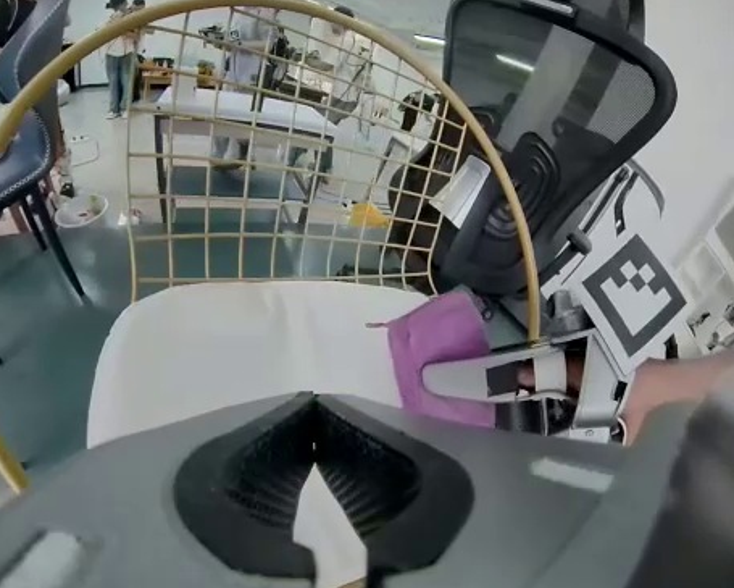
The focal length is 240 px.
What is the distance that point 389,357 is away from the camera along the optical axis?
27.7 centimetres

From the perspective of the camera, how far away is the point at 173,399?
13.5cm

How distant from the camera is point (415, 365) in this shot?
20.9 cm

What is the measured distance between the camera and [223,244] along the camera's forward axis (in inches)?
33.88

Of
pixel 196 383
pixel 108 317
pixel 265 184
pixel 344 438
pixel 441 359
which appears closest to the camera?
pixel 344 438

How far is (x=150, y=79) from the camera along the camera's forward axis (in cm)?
197.1

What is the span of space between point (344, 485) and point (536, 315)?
0.323 meters

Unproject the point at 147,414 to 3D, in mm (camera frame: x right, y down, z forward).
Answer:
(-143, 87, 115)

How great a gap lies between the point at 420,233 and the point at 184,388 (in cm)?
61.6

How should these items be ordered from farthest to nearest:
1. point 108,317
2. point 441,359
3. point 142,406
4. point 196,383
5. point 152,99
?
point 152,99 → point 108,317 → point 441,359 → point 196,383 → point 142,406

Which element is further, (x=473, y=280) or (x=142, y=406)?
(x=473, y=280)

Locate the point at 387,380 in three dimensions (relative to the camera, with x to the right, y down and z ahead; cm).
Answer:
(2.4, 9.2, 25.8)

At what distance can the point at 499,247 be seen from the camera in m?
0.592

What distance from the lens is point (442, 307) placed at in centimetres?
22.5

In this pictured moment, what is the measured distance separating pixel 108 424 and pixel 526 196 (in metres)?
0.744

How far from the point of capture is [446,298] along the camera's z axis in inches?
9.09

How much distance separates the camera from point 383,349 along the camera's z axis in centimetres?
28.0

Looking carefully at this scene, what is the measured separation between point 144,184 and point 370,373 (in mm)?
1942

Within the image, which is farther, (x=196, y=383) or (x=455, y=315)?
(x=455, y=315)

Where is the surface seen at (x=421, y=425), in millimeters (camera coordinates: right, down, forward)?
(20, 45, 81)

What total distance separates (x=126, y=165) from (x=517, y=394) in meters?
0.332

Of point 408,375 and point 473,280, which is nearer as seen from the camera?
point 408,375

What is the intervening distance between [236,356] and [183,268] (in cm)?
72.2
